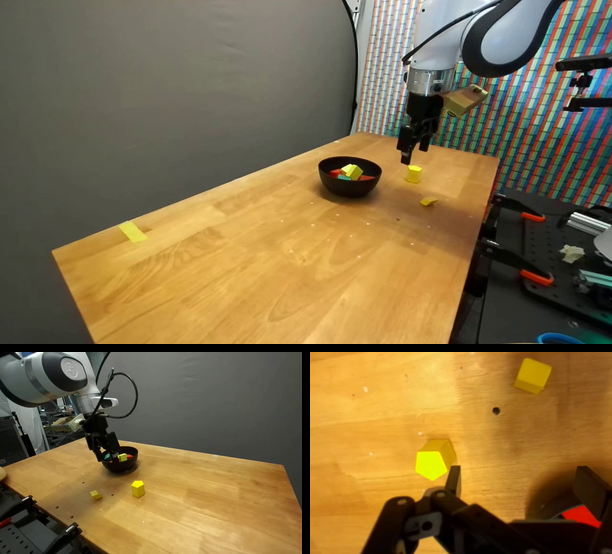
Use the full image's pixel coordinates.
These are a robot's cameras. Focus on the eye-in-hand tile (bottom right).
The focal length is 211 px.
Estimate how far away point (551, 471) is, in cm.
26.8
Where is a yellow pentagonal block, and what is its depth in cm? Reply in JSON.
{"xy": [435, 460], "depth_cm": 23.7}
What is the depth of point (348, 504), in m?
0.341
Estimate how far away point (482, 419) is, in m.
0.252
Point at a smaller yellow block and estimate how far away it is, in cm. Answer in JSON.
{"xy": [533, 376], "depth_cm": 20.7}
